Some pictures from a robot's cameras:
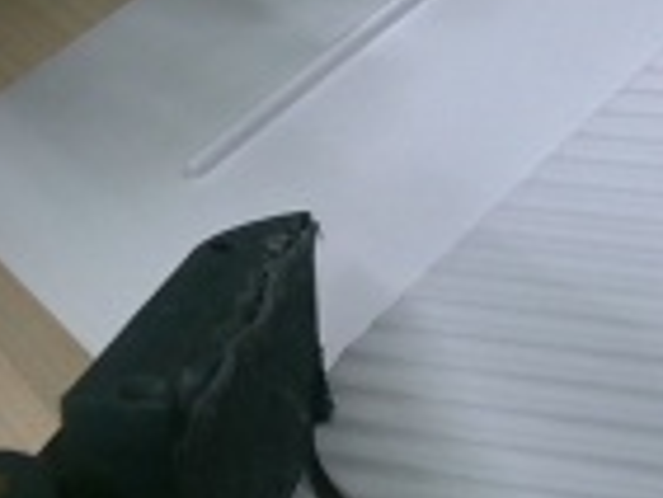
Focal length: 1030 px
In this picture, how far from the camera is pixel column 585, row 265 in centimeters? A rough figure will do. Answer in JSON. {"result_cm": 11}
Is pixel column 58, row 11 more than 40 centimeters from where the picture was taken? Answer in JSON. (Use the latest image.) {"result": false}
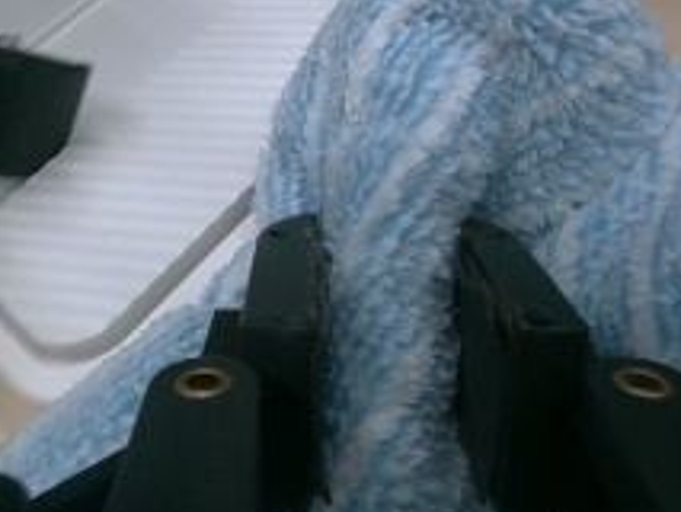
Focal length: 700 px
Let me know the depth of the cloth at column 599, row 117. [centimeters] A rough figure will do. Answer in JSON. {"result_cm": 9}
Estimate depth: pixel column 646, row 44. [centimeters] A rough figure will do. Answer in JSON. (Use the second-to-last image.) {"result_cm": 13}
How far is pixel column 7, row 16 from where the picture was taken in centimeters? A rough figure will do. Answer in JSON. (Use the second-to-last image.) {"result_cm": 19}
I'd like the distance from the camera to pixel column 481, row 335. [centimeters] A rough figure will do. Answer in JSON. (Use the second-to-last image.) {"result_cm": 11}
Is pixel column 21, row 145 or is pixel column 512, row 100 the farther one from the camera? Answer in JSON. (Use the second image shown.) {"result": "pixel column 21, row 145"}
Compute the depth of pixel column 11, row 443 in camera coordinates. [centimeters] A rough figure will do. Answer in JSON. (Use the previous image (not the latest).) {"result_cm": 14}
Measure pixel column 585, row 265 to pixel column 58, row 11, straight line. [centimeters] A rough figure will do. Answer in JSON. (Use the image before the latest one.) {"result_cm": 12}
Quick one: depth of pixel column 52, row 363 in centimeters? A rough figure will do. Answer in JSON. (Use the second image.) {"result_cm": 12}
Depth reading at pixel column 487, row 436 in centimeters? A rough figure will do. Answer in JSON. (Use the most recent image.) {"result_cm": 7}
